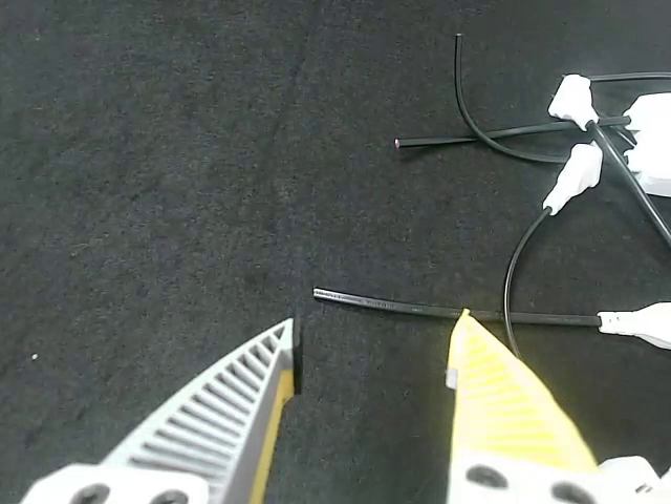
Next: pixel (317, 397) or the black table seen at (158, 158), which is closer to the camera? Tell me briefly. Answer: Pixel (317, 397) sits closer.
Pixel (479, 49) or pixel (353, 249): which one is farther away from the camera? Tell me briefly. Answer: pixel (479, 49)
I'd like the distance from the camera to pixel (204, 362). Tell me briefly. Answer: The camera is 20.7cm from pixel (204, 362).
Of the two, pixel (500, 412) and pixel (436, 186), which is closest to the camera? Tell me briefly. Answer: Looks like pixel (500, 412).
How far is pixel (271, 290) from where the picture was taken? Tell me briefly. Answer: Estimated at 22.3cm.
What's the distance between pixel (479, 49) and the black table seen at (158, 158)? Tell me briefly. Answer: 20.6cm or so.
